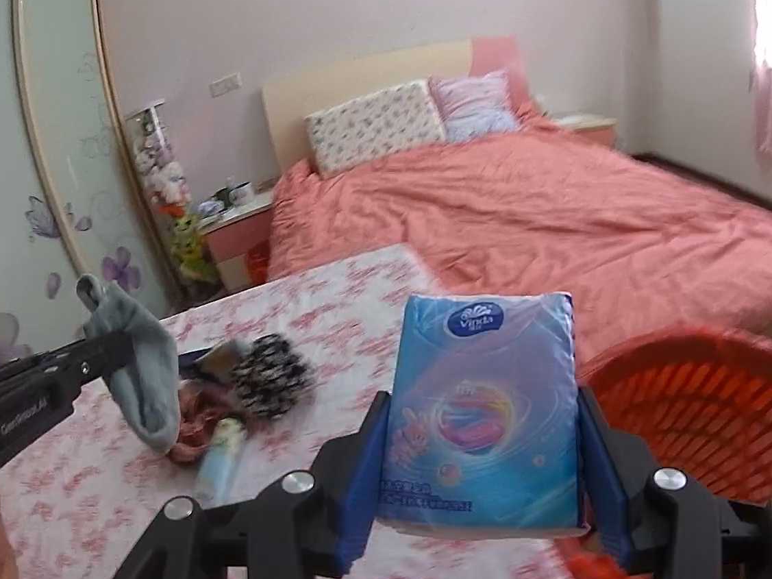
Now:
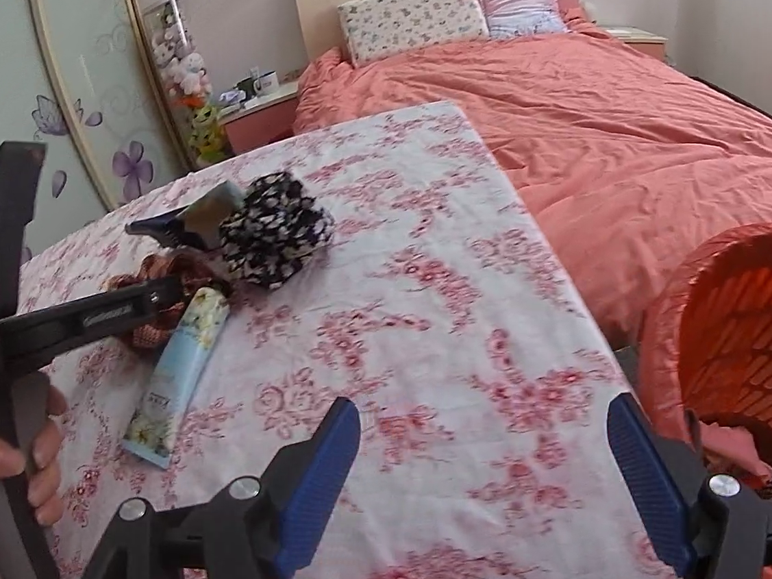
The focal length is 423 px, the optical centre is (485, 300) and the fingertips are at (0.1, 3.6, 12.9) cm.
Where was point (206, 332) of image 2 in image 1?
[231, 450]
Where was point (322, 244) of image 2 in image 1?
[309, 387]
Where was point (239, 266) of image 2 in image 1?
[251, 404]
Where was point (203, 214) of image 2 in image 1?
[217, 360]
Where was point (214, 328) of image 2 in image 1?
[237, 447]
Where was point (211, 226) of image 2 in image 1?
[223, 369]
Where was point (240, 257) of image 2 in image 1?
[251, 397]
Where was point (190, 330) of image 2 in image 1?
[219, 449]
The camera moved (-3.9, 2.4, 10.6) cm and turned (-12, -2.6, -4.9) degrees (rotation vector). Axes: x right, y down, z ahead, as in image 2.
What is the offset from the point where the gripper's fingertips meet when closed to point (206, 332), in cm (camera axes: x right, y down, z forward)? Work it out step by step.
Same point in image 1: (231, 450)
Lens distortion: too large to triangulate
Depth ≈ 19.9 cm
Right of the camera ≈ -15.7 cm
Down from the camera ≈ 1.8 cm
From the fingertips = (right, down, depth) − fingertips = (-15.7, 1.8, 19.9) − (0.1, 3.6, 12.9) = (-15.8, -1.8, 7.0) cm
Would closing now pinch that exact spot? no
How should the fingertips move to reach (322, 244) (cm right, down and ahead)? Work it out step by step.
Same point in image 1: (309, 387)
Lens distortion: too large to triangulate
Depth ≈ 23.8 cm
Right of the camera ≈ -9.7 cm
Down from the camera ≈ -3.3 cm
From the fingertips = (right, down, depth) − fingertips = (-9.7, -3.3, 23.8) − (0.1, 3.6, 12.9) = (-9.8, -6.9, 10.9) cm
Would closing now pinch that exact spot? no
